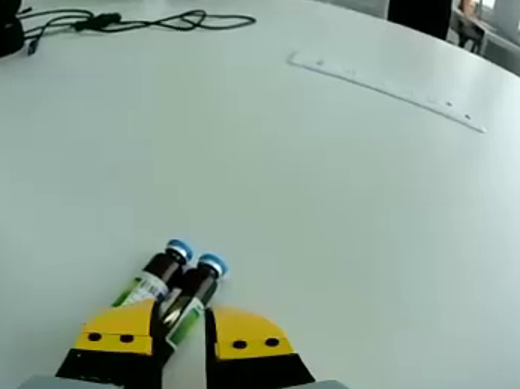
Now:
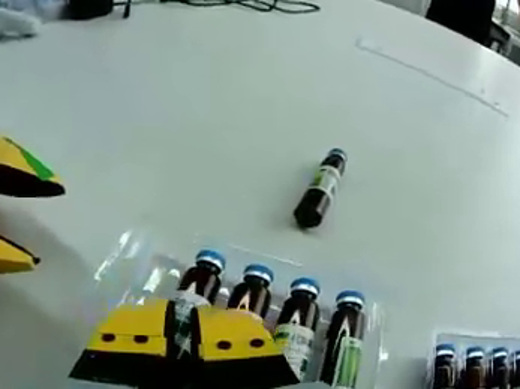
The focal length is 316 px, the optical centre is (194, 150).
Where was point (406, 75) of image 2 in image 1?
[345, 96]
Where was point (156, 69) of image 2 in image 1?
[25, 121]
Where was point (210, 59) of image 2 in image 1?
[87, 102]
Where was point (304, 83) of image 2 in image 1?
[189, 125]
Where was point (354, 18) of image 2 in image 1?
[296, 29]
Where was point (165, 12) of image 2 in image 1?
[73, 44]
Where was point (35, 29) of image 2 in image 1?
out of view
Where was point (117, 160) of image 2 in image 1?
out of view
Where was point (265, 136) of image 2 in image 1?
[101, 212]
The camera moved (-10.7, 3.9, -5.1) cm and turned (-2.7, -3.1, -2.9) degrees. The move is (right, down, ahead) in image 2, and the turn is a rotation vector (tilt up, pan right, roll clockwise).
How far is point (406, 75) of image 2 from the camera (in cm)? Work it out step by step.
Match in image 1: (345, 96)
Lens distortion: too large to triangulate
Estimated depth ≈ 36.6 cm
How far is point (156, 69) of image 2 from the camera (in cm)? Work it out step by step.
Match in image 1: (25, 121)
Lens distortion: too large to triangulate
Estimated depth ≈ 33.5 cm
